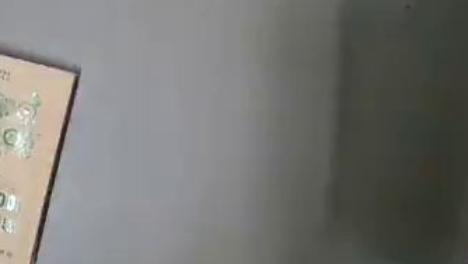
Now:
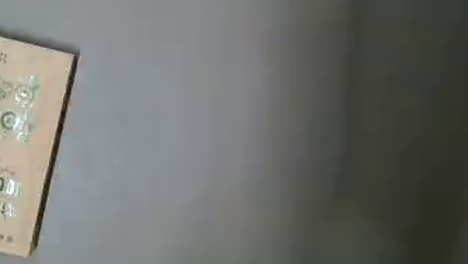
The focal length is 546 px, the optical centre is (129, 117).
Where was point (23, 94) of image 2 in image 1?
[25, 112]
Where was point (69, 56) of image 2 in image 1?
[70, 75]
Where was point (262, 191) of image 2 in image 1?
[258, 208]
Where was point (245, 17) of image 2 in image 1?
[242, 39]
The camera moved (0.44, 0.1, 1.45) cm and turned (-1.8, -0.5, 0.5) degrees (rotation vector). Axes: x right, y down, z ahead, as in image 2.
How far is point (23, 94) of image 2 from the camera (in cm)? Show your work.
In image 1: (25, 112)
Lens distortion: small
Without the rotation = (25, 112) rotated by (1.8, 0.5, -0.5) degrees = (30, 96)
Disparity in x = 30 - 23 = 7 px, too small to triangulate
Depth by eye ≈ 56.7 cm
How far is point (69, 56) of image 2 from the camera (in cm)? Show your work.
In image 1: (70, 75)
Lens distortion: small
Without the rotation = (70, 75) rotated by (1.8, 0.5, -0.5) degrees = (74, 58)
Disparity in x = 74 - 69 = 5 px, too small to triangulate
Depth by eye ≈ 55.5 cm
